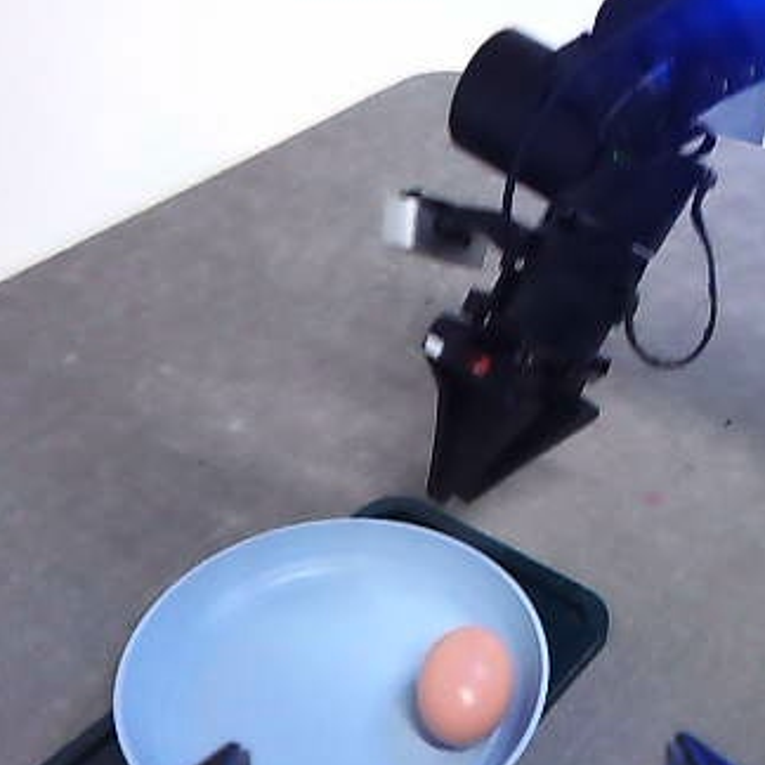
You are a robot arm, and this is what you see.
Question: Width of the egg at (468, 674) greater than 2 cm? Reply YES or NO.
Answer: YES

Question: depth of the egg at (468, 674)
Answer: 494 mm

